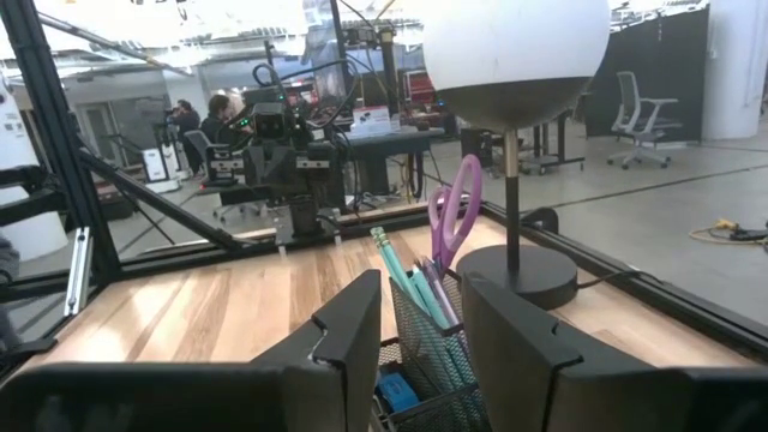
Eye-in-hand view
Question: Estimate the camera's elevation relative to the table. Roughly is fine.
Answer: 261 mm.

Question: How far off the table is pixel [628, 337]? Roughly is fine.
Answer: 0 mm.

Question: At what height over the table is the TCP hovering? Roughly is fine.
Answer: 209 mm.

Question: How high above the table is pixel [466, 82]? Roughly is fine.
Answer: 259 mm.

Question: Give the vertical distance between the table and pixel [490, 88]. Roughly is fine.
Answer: 250 mm.

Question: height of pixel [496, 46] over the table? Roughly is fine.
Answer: 288 mm.

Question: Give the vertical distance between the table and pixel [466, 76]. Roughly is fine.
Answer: 264 mm.

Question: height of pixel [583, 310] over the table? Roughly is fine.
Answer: 0 mm.

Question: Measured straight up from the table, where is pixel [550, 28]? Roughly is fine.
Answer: 297 mm.

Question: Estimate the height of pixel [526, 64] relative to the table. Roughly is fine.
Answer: 268 mm.

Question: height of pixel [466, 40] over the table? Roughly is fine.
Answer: 298 mm.

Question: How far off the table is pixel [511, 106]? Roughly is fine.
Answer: 230 mm.

